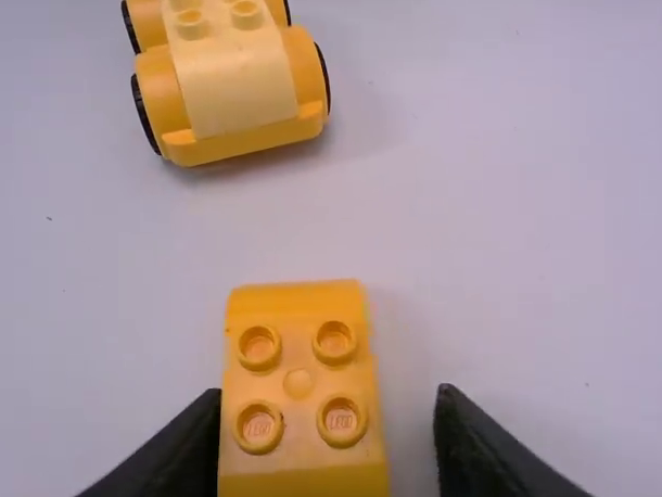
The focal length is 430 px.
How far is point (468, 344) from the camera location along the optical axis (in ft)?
0.374

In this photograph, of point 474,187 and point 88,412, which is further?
point 474,187

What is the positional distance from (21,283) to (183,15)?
93 millimetres

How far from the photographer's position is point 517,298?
0.121m

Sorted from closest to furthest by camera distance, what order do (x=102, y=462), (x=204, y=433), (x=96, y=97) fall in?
(x=204, y=433) → (x=102, y=462) → (x=96, y=97)

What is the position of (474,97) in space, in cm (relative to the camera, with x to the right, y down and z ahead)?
(5.8, -6.1, 17.1)

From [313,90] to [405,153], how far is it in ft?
0.132

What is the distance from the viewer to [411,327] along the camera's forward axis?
0.382 ft

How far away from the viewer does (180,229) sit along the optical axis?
5.26 inches

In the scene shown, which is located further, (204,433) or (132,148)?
(132,148)

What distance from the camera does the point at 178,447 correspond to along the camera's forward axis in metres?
0.066

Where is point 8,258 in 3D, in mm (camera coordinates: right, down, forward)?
(-98, 3, 127)

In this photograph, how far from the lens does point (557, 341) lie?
0.376 ft

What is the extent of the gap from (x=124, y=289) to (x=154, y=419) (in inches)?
1.55

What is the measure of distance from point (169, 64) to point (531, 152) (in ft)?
0.407

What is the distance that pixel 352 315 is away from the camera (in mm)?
92

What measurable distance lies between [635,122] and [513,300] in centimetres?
10.1

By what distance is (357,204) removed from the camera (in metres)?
0.140

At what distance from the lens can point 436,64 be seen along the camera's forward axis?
7.18 inches

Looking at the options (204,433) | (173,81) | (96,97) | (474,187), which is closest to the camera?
(204,433)

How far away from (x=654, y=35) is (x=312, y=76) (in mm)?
174

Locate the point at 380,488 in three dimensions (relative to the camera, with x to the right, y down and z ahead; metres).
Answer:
(0.009, 0.044, 0.077)

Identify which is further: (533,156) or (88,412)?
(533,156)
